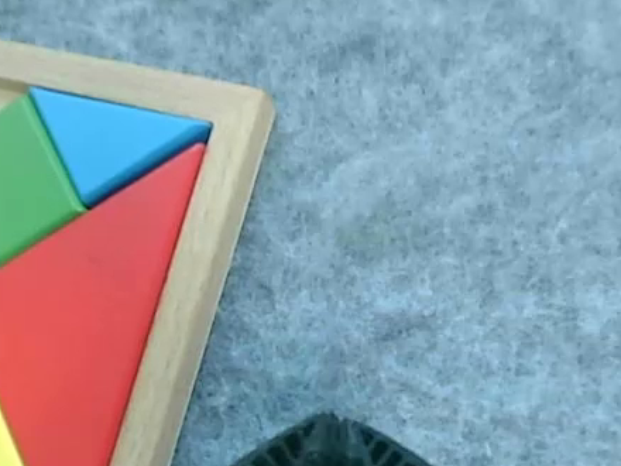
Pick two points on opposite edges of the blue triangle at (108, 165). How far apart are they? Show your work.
Actual span ≈ 2.2 cm
Edges: (102, 199), (121, 105)
Span in pixels = √((121 - 102)² + (199 - 105)²) = 96 px
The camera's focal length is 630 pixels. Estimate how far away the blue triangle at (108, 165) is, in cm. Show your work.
Depth = focal length × actual span / span in pixels = 630 × 2.2 / 96 = 14.4 cm
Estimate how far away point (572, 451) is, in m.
0.129
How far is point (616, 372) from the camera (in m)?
0.130
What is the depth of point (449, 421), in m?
0.134
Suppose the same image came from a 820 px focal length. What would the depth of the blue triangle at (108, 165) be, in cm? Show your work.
Depth = focal length × actual span / span in pixels = 820 × 2.2 / 96 = 18.8 cm
